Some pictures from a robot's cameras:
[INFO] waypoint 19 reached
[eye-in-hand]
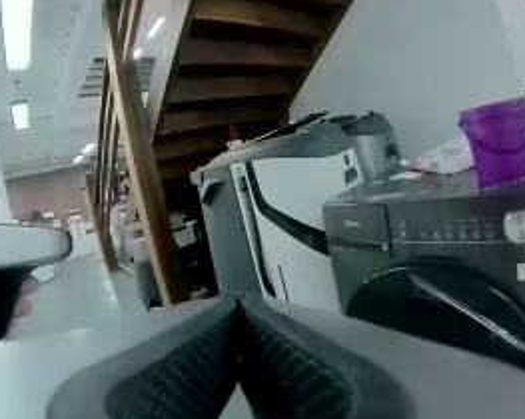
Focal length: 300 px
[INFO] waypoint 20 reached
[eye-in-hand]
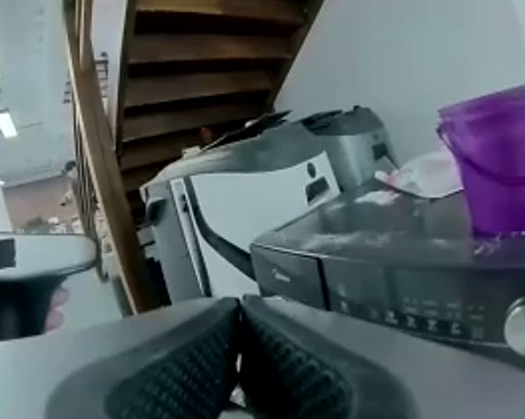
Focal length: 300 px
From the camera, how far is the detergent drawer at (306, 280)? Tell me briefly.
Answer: Approximately 0.50 meters.
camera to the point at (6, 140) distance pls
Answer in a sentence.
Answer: The camera is 3.59 meters from the point at (6, 140).
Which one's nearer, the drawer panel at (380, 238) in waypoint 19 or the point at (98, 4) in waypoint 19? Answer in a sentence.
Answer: The drawer panel at (380, 238) in waypoint 19 is closer.
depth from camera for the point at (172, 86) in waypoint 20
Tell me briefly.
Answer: Somewhere near 1.61 meters.
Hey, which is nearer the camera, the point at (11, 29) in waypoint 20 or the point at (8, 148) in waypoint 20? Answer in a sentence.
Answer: The point at (11, 29) in waypoint 20 is in front.
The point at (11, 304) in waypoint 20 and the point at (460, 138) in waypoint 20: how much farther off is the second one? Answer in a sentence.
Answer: The point at (460, 138) in waypoint 20 is farther by 0.15 meters.
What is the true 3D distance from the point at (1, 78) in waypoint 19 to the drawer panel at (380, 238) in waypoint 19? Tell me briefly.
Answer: Estimated: 3.92 meters.
